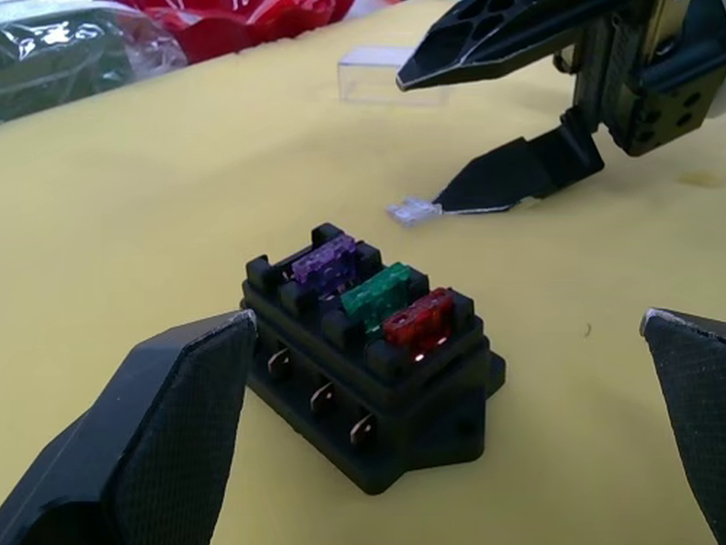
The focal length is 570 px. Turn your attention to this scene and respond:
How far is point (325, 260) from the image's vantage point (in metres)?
0.153

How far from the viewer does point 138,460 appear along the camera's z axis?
63 millimetres

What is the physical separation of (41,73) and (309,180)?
0.798 feet

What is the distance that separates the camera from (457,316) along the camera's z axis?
13.7 centimetres

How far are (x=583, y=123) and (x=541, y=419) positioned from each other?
13.8 cm

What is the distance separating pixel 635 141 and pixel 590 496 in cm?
13.8

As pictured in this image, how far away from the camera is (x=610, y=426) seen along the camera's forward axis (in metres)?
0.146

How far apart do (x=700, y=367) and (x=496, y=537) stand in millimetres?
64

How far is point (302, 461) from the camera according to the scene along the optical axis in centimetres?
14.8

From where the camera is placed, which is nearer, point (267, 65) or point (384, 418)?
point (384, 418)

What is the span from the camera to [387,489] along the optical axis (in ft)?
0.456

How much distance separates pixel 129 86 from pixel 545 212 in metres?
0.343

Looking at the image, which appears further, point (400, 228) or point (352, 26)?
point (352, 26)

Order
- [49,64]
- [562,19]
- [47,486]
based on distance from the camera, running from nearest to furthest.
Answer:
1. [47,486]
2. [562,19]
3. [49,64]

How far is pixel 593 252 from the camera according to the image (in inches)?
8.19

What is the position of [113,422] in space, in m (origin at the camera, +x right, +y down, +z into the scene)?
(-0.028, 0.017, 0.066)

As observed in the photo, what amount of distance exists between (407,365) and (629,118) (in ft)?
0.446

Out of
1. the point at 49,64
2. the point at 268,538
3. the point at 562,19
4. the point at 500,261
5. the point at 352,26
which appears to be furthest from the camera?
the point at 352,26

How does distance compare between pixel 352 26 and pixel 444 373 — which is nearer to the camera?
pixel 444 373

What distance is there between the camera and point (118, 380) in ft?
0.240

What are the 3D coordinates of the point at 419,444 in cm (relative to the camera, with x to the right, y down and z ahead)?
(1.4, 4.2, 14.0)

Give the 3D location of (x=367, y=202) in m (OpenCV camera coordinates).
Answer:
(0.002, -0.031, 0.255)

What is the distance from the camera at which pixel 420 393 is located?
0.136 m
